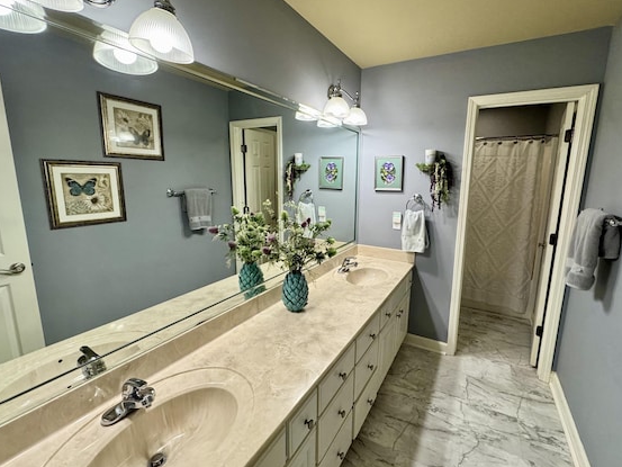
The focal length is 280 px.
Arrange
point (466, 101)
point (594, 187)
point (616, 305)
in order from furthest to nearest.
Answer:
1. point (466, 101)
2. point (594, 187)
3. point (616, 305)

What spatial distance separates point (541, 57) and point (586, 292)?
1.53 m

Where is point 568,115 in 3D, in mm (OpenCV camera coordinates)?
(1766, -809, 1798)

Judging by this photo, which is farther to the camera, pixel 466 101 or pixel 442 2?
pixel 466 101

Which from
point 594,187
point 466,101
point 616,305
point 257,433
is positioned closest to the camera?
point 257,433

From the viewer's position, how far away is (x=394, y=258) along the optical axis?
246 centimetres

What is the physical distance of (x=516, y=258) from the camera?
296cm

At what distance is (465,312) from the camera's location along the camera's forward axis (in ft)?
10.5

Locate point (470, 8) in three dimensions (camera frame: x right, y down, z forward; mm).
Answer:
(883, -1237, 1464)

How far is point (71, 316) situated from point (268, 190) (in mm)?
972

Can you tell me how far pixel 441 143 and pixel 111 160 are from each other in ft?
6.88

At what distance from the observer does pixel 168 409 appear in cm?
94

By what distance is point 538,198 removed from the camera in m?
2.78

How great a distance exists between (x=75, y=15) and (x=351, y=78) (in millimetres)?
1844

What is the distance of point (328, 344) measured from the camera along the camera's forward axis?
1.20 meters

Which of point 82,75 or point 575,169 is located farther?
point 575,169

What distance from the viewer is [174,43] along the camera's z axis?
2.96ft

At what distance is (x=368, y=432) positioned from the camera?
67.8 inches

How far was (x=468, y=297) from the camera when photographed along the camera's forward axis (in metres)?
3.29

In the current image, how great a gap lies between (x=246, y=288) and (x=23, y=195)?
874 millimetres

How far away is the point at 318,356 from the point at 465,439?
1.26 metres

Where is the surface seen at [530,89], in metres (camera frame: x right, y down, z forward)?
(1.51, -0.99, 1.81)

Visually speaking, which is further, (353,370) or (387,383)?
(387,383)
